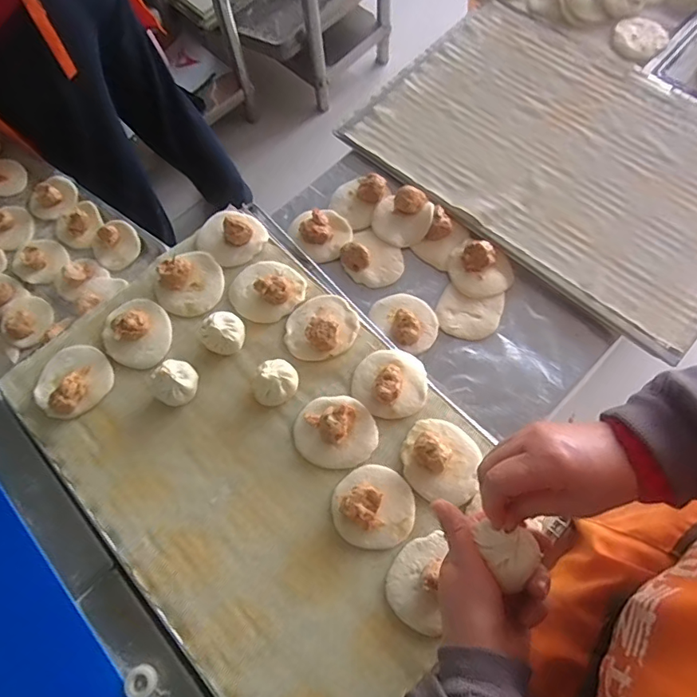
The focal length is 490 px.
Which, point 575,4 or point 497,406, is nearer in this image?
point 497,406

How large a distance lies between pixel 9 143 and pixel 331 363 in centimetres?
87.1

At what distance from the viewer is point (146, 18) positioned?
112.3 cm

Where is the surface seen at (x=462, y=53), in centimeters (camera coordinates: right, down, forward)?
(19.9, -51.2, 85.5)

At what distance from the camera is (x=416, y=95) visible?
822 mm

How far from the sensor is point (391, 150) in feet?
2.578

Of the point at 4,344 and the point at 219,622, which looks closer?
the point at 219,622

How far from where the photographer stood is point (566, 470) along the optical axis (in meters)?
0.339

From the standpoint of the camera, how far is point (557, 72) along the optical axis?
835 millimetres

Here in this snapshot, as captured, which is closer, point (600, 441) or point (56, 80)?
point (600, 441)

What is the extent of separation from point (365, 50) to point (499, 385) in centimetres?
172.3

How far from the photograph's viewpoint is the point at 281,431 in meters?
0.592

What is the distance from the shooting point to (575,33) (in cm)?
88.3

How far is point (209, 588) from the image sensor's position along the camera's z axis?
20.98 inches

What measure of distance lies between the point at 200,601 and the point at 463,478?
1.042 feet

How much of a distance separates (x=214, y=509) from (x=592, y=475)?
0.405 meters

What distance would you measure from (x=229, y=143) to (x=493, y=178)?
140.5 centimetres

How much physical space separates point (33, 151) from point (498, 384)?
98.3 centimetres

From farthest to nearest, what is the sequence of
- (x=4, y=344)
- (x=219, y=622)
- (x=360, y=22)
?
(x=360, y=22), (x=4, y=344), (x=219, y=622)

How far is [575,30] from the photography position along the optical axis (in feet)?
2.899

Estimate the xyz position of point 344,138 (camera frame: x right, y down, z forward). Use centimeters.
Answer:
(-0.6, -34.0, 79.6)

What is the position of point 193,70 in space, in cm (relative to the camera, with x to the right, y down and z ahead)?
(-55.6, -99.7, 176.6)

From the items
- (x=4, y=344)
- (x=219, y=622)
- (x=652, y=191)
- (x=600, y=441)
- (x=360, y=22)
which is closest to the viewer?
(x=600, y=441)
